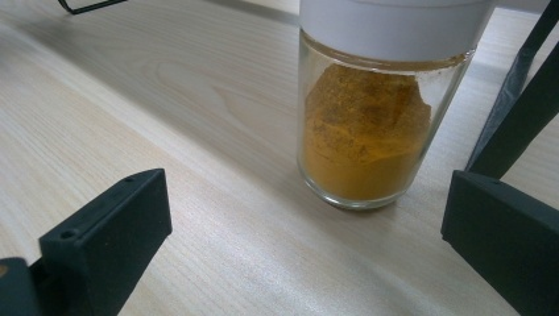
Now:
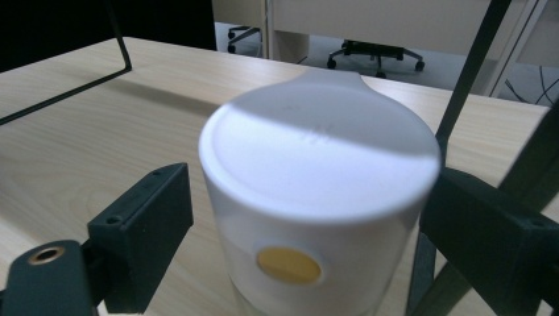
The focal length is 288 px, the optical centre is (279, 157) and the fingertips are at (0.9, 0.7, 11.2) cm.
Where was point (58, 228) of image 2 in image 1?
[132, 83]
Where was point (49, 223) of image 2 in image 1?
[124, 79]
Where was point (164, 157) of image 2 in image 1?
[225, 44]
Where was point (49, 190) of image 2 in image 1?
[124, 58]
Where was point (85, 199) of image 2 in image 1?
[154, 67]
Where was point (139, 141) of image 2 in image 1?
[200, 33]
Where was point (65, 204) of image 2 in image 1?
[137, 69]
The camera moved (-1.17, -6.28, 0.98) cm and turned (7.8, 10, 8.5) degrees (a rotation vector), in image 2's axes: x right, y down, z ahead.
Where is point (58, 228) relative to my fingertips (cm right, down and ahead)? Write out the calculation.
Match in image 1: (132, 83)
Lens distortion: small
Without the rotation = (132, 83) rotated by (-7.8, -10, -8.5) degrees = (58, 146)
Disparity in y = 146 - 228 = -82 px
Pixels from centre = 146 - 157 = -11 px
Depth = (focal length * move down - pixels from centre * move ahead) / disparity = (288 * (-6.28) - (-11) * 0.98) / (-82) = (-1808.64 - (-10.78)) / (-82) = -1797.86 / (-82) = 21.9 cm
Right of the camera = (x - centre x) * depth / focal length = (58 - 279) * 21.9 / 288 = -16.8 cm
Down from the camera = (y - centre y) * depth / focal length = (228 - 157) * 21.9 / 288 = 5.4 cm
From the fingertips = (right, down, depth) - fingertips = (-16.8, 5.4, 21.9) - (0.9, 0.7, 11.2) = (-17.7, 4.7, 10.7) cm
If I closed now, would that point be between the fingertips? no
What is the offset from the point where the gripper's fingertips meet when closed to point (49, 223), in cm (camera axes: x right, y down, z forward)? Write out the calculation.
Match in image 1: (124, 79)
Lens distortion: small
Without the rotation = (124, 79) rotated by (-7.8, -10, -8.5) degrees = (48, 143)
Disparity in y = 143 - 223 = -80 px
Pixels from centre = 143 - 157 = -14 px
Depth = (focal length * move down - pixels from centre * move ahead) / disparity = (288 * (-6.28) - (-14) * 0.98) / (-80) = (-1808.64 - (-13.72)) / (-80) = -1794.92 / (-80) = 22.4 cm
Right of the camera ≈ -18.1 cm
Down from the camera ≈ 5.2 cm
From the fingertips = (right, down, depth) - fingertips = (-18.1, 5.2, 22.4) - (0.9, 0.7, 11.2) = (-19.0, 4.5, 11.2) cm
If I closed now, would that point be between the fingertips? no
